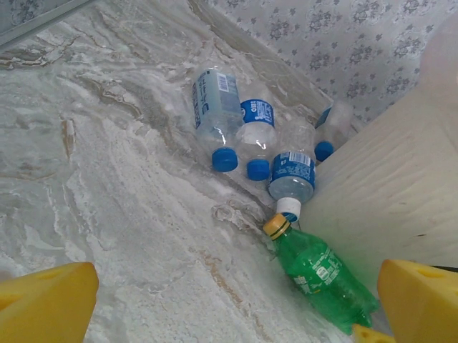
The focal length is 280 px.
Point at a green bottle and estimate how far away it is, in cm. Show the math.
Location: (320, 274)
Edge pixels: (301, 290), (337, 257)
Size in pixels = √((337 − 301)² + (290 − 257)²) = 49 px
Real size ≈ 5.8 cm
Depth = focal length × real size / size in pixels = 280 × 5.8 / 49 = 33.1 cm
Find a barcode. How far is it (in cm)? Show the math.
Location: (298, 157)
Edge pixels: (289, 155), (310, 160)
Size in pixels = √((310 − 289)² + (160 − 155)²) = 22 px
Real size ≈ 3.0 cm
Depth = focal length × real size / size in pixels = 280 × 3.0 / 22 = 38.2 cm
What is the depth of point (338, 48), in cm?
61.3
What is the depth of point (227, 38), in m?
0.559
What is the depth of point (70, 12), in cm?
39.5
